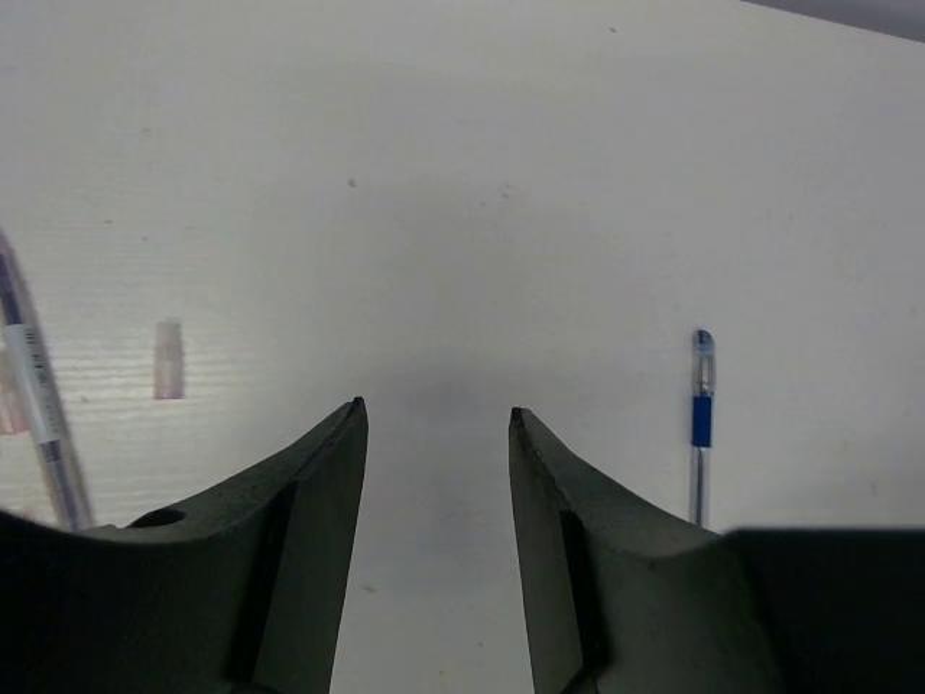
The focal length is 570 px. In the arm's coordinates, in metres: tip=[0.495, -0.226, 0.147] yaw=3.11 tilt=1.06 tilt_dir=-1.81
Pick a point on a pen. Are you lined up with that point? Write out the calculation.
Pen: at (31, 365)
Spot straight below the gripper: (356, 422)
Offset right in the image ~ -0.134 m
Offset up in the image ~ 0.021 m
Image right, in the arm's axes = (cos(yaw), sin(yaw)) = (cos(3.11), sin(3.11)) = (-1.000, 0.032)
Image up, in the arm's axes = (-sin(yaw), cos(yaw)) = (-0.032, -1.000)
Move = offset right * image right + offset up * image up = -0.134 * (-1.000, 0.032) + 0.021 * (-0.032, -1.000) = (0.133, -0.025) m
New position = tip + move = (0.495, -0.226) + (0.133, -0.025) = (0.628, -0.251) m
Distance to move = sqrt(0.133**2 + (-0.025)**2) = 0.135 m
Lined up (within 0.02 m)? 0.135 >= 0.02, so no
